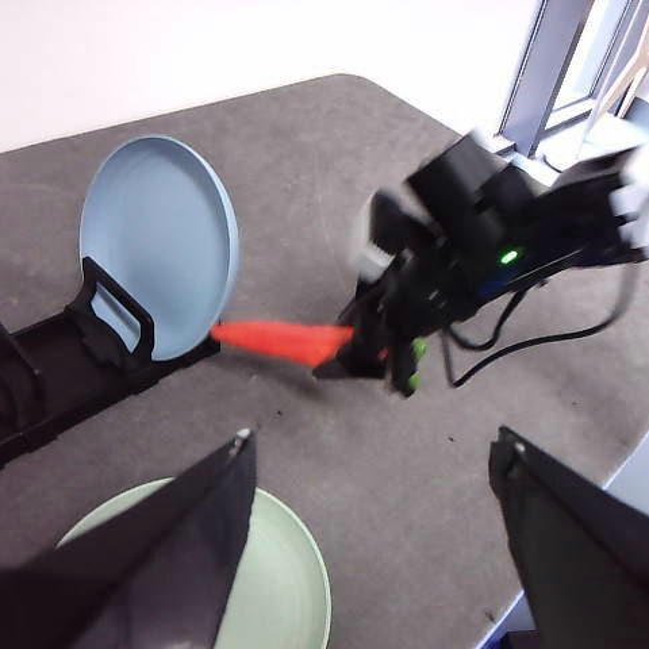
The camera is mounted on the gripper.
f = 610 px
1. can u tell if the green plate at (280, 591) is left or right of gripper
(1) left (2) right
(1) left
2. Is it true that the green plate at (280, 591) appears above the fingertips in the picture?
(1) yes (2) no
(2) no
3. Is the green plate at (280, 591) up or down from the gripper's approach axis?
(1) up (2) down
(2) down
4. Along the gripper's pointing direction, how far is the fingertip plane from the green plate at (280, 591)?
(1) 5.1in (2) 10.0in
(2) 10.0in
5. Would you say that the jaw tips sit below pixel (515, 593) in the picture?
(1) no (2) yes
(1) no
